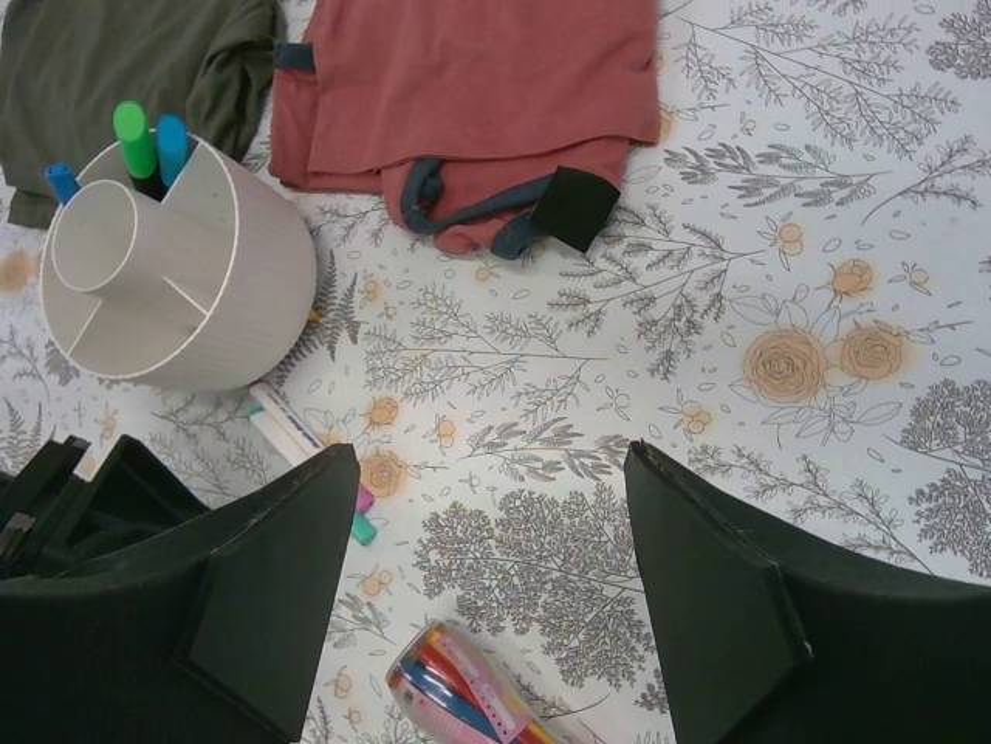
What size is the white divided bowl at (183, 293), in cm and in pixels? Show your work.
Real span ≈ 14.0 cm
Opposite edges: (160, 387), (201, 142)
Span in pixels = √((201 - 160)² + (387 - 142)²) = 248 px
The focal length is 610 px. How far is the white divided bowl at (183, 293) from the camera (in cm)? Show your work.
Depth = focal length × real span / span in pixels = 610 × 14.0 / 248 = 34.4 cm
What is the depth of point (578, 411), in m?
0.344
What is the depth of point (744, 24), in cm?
34.6
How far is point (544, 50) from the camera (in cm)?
35.2
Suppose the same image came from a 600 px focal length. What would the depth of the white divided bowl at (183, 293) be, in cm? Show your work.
Depth = focal length × real span / span in pixels = 600 × 14.0 / 248 = 33.9 cm
